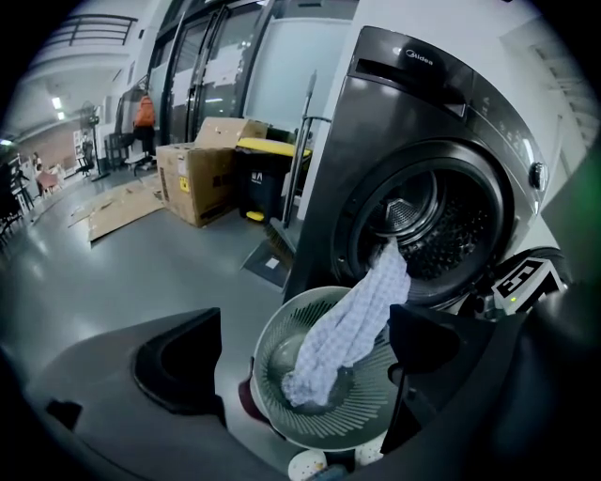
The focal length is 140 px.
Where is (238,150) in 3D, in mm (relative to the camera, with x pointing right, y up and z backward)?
(-382, 517, -700)

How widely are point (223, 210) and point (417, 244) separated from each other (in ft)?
4.096

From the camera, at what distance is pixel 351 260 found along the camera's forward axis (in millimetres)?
332

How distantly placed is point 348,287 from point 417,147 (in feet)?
1.095

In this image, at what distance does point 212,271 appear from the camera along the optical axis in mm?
599

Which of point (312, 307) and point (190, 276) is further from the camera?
point (190, 276)

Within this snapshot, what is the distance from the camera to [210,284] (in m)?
0.546

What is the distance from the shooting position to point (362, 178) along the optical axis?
22.2 centimetres

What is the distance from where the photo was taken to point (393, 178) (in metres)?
0.212

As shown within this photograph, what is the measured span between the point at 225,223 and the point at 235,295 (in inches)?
22.26

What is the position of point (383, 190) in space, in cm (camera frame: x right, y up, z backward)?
(14.4, 8.9, -22.9)

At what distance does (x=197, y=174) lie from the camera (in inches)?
25.07

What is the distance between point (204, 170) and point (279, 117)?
93.7cm

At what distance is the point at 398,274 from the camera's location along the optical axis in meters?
0.332

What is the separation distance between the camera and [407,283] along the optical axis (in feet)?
1.110

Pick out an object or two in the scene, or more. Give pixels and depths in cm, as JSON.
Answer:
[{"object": "yellow lid", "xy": [272, 147], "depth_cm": 66.3}, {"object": "cloth", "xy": [351, 324], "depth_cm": 28.6}]

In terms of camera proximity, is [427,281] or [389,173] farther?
[427,281]

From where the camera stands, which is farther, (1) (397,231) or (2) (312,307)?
(1) (397,231)
